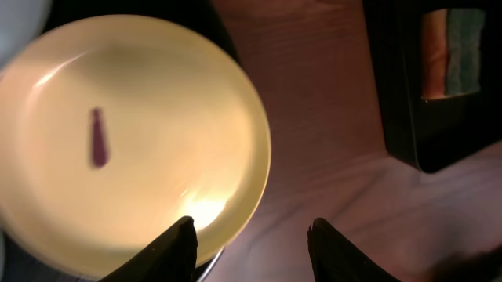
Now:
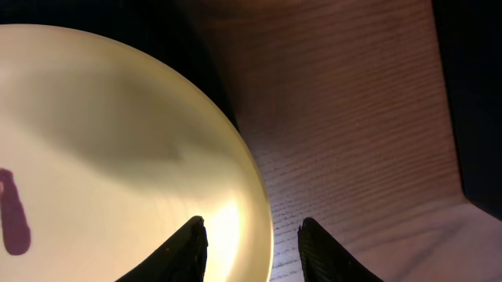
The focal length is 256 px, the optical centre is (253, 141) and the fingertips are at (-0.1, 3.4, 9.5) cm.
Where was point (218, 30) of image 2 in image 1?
[232, 28]
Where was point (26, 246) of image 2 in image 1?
[104, 161]
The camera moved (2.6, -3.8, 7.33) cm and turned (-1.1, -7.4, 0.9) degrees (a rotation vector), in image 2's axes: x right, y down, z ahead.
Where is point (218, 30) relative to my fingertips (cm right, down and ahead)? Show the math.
Match in image 1: (232, 28)
Lens distortion: small
With the camera's turn undone = (232, 28) rotated by (1.1, 7.4, -0.9) degrees = (263, 22)
Parallax in x = 263 - 218 = 45 px
Pixels from centre = 263 - 253 = 10 px
Depth = (focal length * move right - pixels from centre * move ahead) / parallax = (256 * 2.6 - 10 * 7.33) / 45 = (665.6 - 73.3) / 45 = 592.3 / 45 = 13.2 cm
Right of the camera = (x - centre x) * depth / focal length = (218 - 253) * 13.2 / 256 = -1.8 cm
Down from the camera = (y - centre y) * depth / focal length = (30 - 141) * 13.2 / 256 = -5.7 cm
Offset = (right, down, depth) - fingertips = (-1.8, -5.7, 13.2) - (-0.1, 3.4, 9.5) = (-1.7, -9.1, 3.7) cm
Between the fingers? no
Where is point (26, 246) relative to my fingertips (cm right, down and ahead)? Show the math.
Match in image 1: (104, 161)
Lens distortion: small
With the camera's turn undone = (104, 161) rotated by (1.1, 7.4, -0.9) degrees = (146, 157)
Parallax in x = 146 - 26 = 120 px
Pixels from centre = 146 - 253 = -107 px
Depth = (focal length * move right - pixels from centre * move ahead) / parallax = (256 * 2.6 - (-107) * 7.33) / 120 = (665.6 - (-784.31)) / 120 = 1449.91 / 120 = 12.1 cm
Right of the camera ≈ -10.9 cm
Down from the camera ≈ 5.0 cm
Offset = (right, down, depth) - fingertips = (-10.9, 5.0, 12.1) - (-0.1, 3.4, 9.5) = (-10.8, 1.6, 2.6) cm
Between the fingers? no
